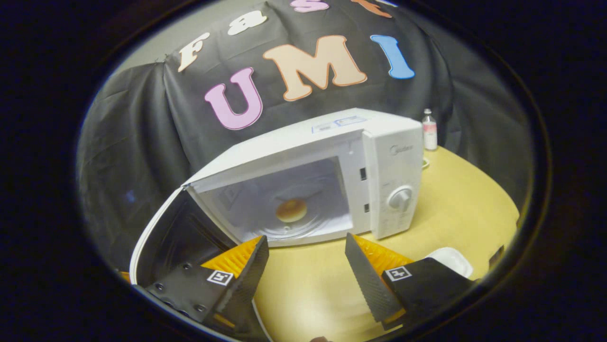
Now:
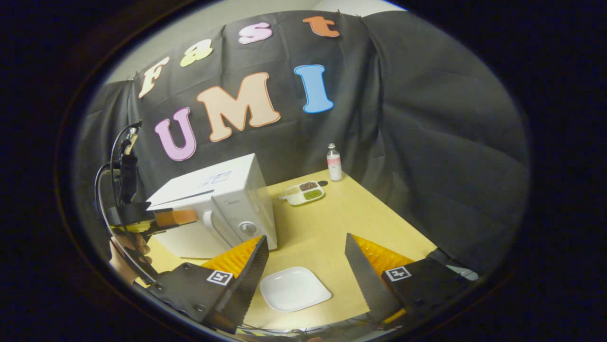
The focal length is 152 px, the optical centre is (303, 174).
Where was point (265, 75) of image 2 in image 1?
[342, 37]
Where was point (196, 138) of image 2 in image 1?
[263, 100]
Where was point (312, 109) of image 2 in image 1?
[397, 74]
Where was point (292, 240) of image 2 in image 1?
[419, 216]
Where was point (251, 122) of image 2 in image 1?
[335, 81]
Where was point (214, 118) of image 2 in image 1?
[288, 75]
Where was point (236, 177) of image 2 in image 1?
[385, 119]
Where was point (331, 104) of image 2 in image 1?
[412, 73]
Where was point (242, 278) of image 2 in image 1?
on the gripper
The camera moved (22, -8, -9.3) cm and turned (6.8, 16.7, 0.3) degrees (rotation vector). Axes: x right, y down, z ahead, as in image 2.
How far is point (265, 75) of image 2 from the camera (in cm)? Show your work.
In image 1: (342, 37)
Lens distortion: too large to triangulate
Depth ≈ 55.8 cm
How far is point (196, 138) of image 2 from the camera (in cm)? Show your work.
In image 1: (263, 100)
Lens distortion: too large to triangulate
Depth ≈ 59.5 cm
